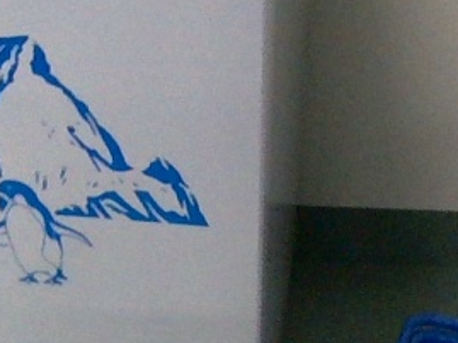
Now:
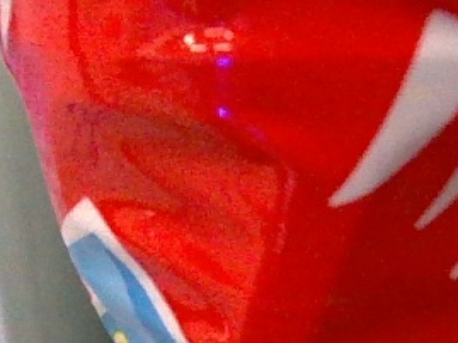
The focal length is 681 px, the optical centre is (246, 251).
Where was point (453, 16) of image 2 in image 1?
out of view
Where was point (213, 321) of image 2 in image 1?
out of view
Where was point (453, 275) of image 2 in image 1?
out of view
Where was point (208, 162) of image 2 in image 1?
out of view
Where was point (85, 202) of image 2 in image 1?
out of view
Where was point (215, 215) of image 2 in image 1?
out of view
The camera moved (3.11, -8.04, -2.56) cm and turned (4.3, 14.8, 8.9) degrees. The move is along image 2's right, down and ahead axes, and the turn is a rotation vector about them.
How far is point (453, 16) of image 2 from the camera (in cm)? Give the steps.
In image 1: out of view, so can't triangulate
Depth ~ 4.7 cm
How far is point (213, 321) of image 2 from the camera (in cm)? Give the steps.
In image 1: out of view, so can't triangulate
Depth ~ 6.0 cm
